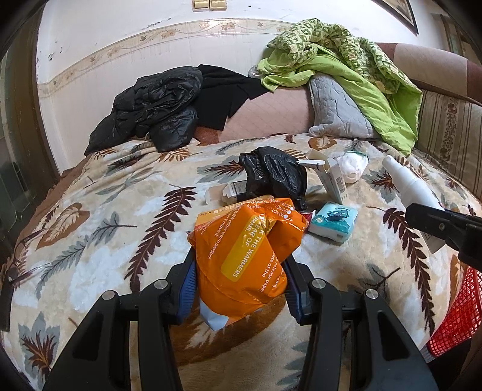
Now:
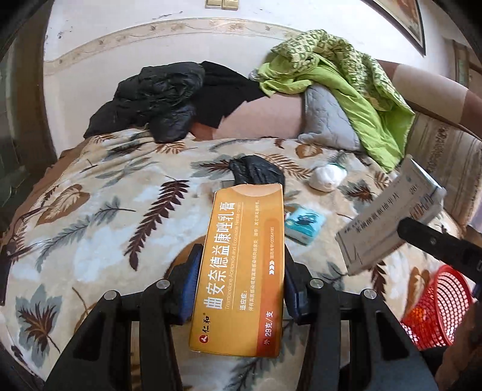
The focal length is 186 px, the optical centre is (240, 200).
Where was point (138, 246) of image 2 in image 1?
[140, 267]
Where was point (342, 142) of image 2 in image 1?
[354, 130]
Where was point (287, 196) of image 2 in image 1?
[309, 192]
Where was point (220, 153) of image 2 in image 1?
[229, 155]
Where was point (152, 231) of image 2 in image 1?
[156, 248]
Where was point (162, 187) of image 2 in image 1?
[166, 197]
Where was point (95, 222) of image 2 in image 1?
[92, 242]
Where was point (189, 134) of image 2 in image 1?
[193, 140]
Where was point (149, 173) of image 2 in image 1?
[151, 183]
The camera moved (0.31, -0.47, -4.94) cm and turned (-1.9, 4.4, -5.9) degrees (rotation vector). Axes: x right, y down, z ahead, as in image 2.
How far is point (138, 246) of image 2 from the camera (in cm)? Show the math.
Match in image 1: (140, 267)
Lens distortion: too large to triangulate
Estimated depth: about 23.6 cm
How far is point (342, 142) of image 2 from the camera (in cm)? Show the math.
Match in image 1: (354, 130)
Lens distortion: too large to triangulate
Estimated depth: about 60.9 cm
